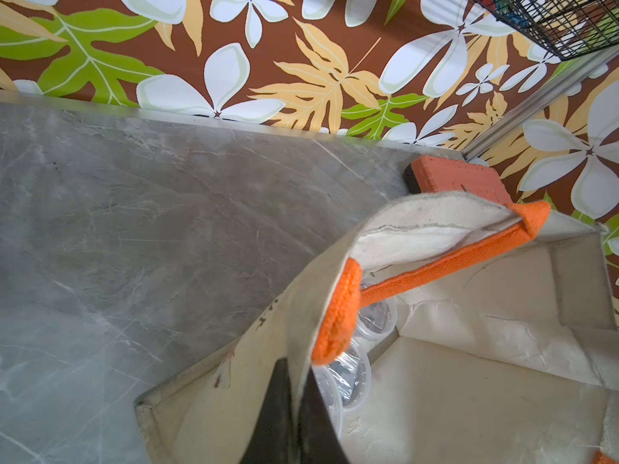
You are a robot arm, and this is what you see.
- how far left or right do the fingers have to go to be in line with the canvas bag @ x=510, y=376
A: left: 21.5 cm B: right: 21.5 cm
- B
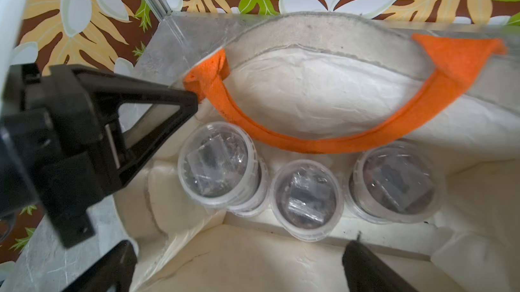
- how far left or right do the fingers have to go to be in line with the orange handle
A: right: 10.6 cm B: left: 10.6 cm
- A
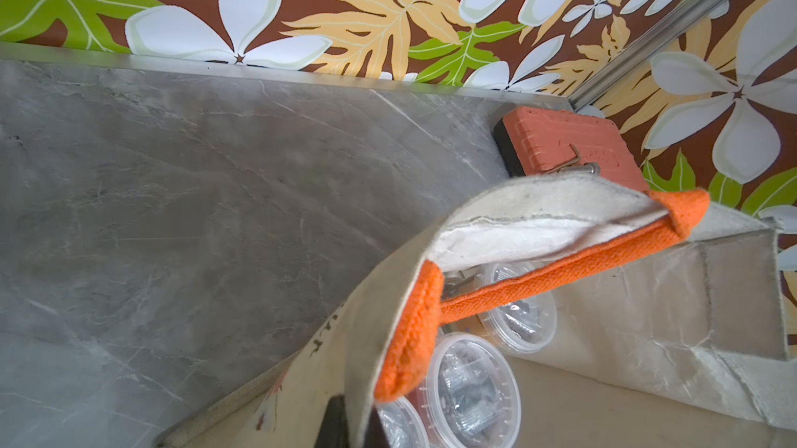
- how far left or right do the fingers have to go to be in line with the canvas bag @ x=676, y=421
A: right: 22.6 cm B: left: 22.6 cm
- A
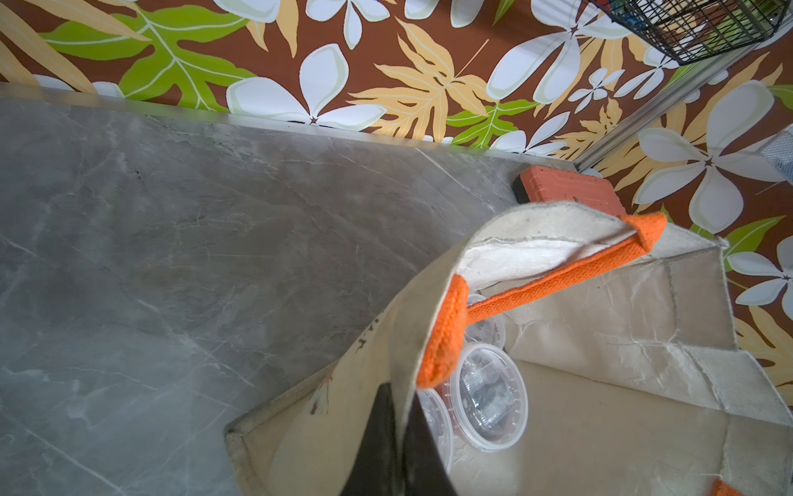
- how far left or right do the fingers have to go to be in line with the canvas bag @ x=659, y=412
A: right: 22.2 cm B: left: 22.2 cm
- A
